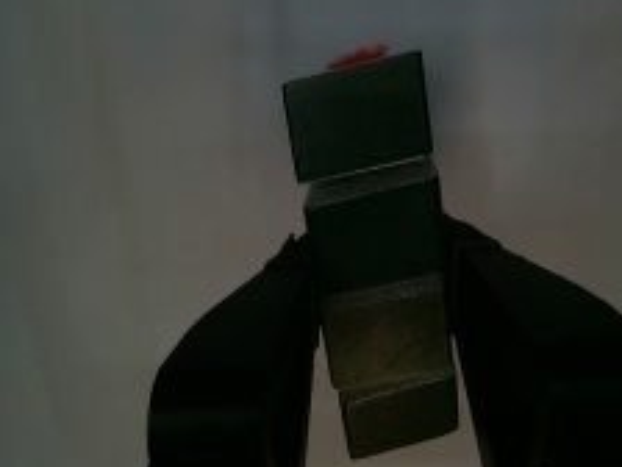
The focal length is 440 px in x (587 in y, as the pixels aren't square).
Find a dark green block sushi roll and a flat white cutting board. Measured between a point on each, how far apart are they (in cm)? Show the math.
Dark green block sushi roll: pixel (356, 129), depth ≈ 11.4 cm
Flat white cutting board: pixel (167, 4), depth ≈ 16.7 cm
Gap across the image ≈ 8.4 cm
Depth gap = 16.7 − 11.4 = 5.3 cm
Straight-line distance = √(gap across the image² + depth gap²) = √(8.4² + 5.3²) = 9.9 cm
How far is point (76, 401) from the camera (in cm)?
21.4
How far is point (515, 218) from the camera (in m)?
0.18
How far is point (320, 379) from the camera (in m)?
0.20
